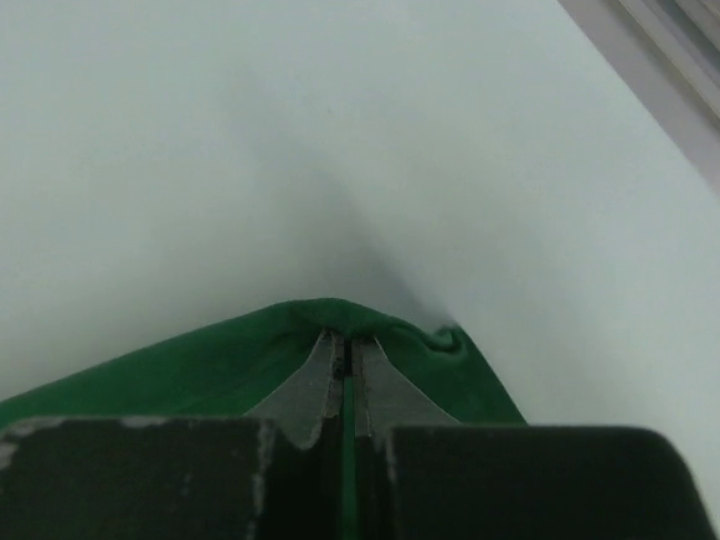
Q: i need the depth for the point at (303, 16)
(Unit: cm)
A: Around 33.1 cm
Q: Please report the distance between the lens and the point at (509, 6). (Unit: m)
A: Around 0.298 m
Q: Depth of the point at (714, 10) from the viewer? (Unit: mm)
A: Around 285 mm
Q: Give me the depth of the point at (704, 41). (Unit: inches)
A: Around 11.3 in
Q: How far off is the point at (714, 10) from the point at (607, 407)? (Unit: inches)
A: Around 9.3 in
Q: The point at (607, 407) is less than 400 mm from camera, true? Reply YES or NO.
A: YES
